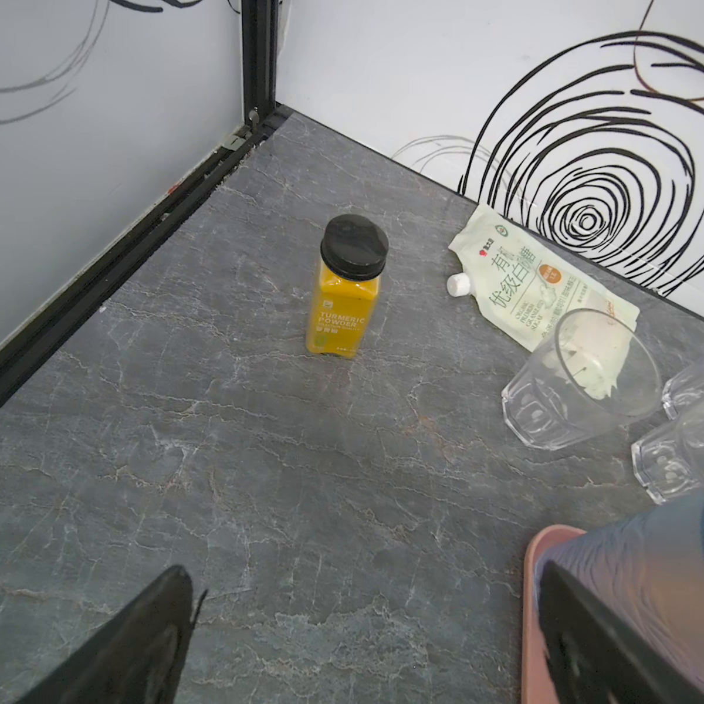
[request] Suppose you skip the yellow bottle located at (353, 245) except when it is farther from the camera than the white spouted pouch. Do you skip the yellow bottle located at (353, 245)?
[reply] Yes
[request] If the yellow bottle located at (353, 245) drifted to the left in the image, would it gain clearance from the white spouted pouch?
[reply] Yes
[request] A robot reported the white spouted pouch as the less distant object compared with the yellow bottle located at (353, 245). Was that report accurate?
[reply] No
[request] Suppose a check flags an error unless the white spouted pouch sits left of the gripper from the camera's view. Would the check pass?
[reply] No
